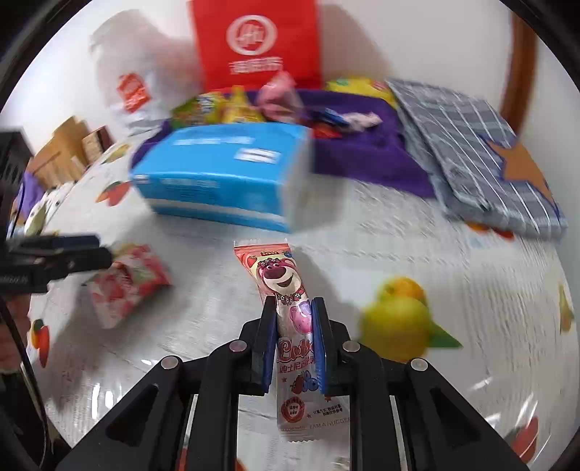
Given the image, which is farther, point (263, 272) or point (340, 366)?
point (263, 272)

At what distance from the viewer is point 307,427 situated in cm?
7.1

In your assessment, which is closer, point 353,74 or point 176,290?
point 176,290

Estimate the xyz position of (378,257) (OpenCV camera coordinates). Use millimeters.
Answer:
(64, 8, 159)

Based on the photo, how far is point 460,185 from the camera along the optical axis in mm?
152

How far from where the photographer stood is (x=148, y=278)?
13.9 centimetres

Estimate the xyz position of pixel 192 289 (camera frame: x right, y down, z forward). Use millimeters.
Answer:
(-75, 32, 151)

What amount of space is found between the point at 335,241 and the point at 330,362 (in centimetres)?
11.1

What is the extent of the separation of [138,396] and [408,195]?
0.799 ft

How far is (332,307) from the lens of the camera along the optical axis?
13.9 centimetres

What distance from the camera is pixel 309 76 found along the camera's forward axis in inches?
11.86

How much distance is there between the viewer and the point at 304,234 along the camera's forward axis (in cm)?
17.6

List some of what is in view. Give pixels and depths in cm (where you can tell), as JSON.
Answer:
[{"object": "blue tissue box", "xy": [225, 178], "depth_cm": 14.0}, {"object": "long pink bear-printed candy packet", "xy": [281, 279], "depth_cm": 12.0}, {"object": "grey checked cloth", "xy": [489, 144]}, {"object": "purple towel", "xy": [362, 155], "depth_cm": 19.2}, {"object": "red paper bag", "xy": [253, 43]}]

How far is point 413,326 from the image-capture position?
12.5cm

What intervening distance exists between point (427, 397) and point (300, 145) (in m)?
0.167

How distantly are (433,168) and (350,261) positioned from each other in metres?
0.152

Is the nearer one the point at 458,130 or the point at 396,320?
the point at 396,320

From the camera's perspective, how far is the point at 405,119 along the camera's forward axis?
0.277 meters
